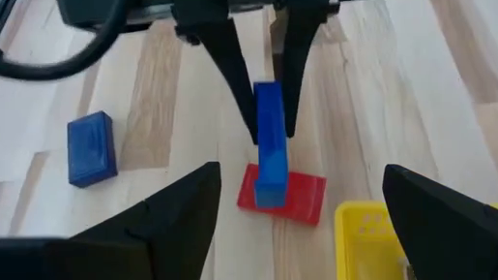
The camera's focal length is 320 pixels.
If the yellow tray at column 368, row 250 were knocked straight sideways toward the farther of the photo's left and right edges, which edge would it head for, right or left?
left
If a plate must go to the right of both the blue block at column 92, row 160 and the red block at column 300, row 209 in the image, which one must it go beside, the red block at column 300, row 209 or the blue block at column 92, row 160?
the red block
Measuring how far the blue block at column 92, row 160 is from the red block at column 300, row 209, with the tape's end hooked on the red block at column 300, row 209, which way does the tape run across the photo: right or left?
left
